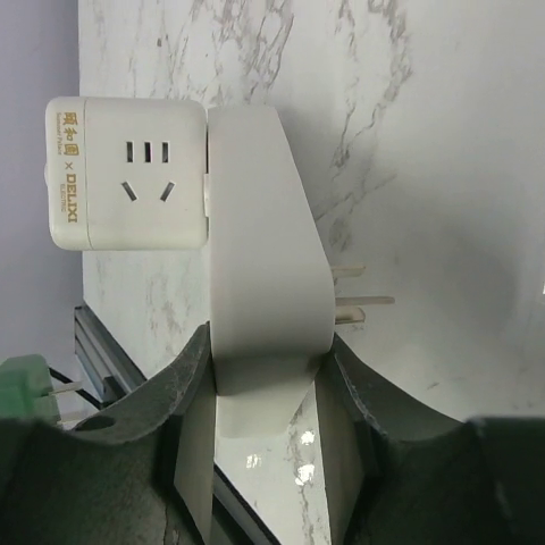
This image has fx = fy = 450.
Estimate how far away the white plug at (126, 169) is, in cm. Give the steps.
Physical size: about 5.7 cm
Edges: (126, 99), (126, 249)
Size in pixels = 249 - 99 = 150 px
Distance = focal length * physical size / size in pixels = 450 * 5.7 / 150 = 17.1 cm
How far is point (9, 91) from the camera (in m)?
0.559
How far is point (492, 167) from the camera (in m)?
0.126
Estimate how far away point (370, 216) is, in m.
0.166
